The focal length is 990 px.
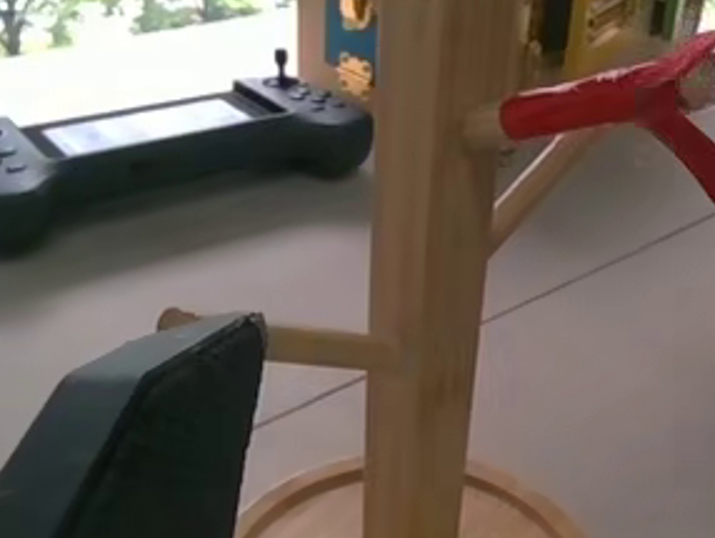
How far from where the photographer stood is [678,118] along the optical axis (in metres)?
0.159

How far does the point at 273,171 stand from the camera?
56.1 cm

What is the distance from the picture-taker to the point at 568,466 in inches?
14.30

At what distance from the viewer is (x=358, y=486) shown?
34.2cm

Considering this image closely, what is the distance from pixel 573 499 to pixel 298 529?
0.327 feet

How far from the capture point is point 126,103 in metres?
0.611

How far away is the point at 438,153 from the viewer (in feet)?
0.687

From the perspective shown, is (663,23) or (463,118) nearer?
(463,118)

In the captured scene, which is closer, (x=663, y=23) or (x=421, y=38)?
(x=421, y=38)

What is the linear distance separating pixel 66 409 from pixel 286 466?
0.944 ft

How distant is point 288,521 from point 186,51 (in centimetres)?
42.8

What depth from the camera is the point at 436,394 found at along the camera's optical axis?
0.257 meters

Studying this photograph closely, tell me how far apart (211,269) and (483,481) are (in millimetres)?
189

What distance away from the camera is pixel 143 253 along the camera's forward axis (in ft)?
1.588

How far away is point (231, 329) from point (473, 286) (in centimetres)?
14.6

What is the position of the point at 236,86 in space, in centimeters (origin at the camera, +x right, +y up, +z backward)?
(-6.7, 10.4, -58.4)

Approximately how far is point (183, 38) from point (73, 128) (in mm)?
189

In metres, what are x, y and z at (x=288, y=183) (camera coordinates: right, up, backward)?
(-0.036, 0.046, -0.551)

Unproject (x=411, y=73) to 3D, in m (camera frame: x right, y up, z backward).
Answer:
(0.011, 0.040, -0.204)

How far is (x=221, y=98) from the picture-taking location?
1.873 feet
